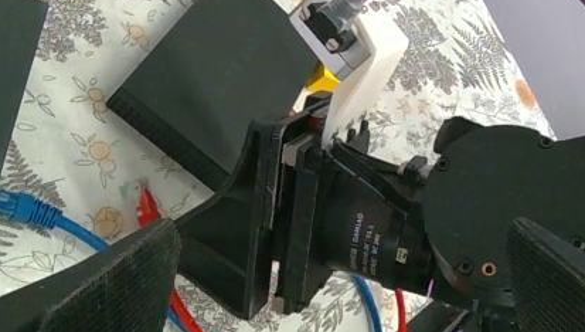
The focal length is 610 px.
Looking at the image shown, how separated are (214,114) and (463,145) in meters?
0.22

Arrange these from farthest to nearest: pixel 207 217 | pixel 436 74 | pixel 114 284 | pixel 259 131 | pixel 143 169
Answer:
pixel 436 74
pixel 143 169
pixel 207 217
pixel 259 131
pixel 114 284

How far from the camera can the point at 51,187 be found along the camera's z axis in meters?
0.34

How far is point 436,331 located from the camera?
49.0cm

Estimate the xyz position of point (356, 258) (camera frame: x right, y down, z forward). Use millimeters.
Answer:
(30, 43, 281)

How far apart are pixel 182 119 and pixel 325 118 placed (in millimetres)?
124

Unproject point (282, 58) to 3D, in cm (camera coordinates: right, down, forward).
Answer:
(-0.6, -8.0, 45.5)

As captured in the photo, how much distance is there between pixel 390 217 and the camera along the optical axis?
10.69 inches

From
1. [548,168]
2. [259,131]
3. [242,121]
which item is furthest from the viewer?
[242,121]

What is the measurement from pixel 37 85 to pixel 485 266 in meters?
0.28

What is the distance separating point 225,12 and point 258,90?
6.2cm

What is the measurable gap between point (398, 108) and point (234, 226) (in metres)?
0.31

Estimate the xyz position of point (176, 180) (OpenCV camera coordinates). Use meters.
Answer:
(-0.072, 0.009, 0.391)

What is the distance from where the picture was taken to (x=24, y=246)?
324 mm

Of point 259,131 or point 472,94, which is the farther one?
point 472,94

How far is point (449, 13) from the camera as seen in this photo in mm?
703

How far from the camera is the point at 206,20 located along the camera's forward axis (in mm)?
424

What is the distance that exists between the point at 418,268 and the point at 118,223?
0.586ft

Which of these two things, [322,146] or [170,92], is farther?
[170,92]

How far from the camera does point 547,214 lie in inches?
7.44

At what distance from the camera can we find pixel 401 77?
59.0cm

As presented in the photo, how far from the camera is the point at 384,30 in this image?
27.2 cm

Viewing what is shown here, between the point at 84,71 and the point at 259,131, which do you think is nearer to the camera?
the point at 259,131
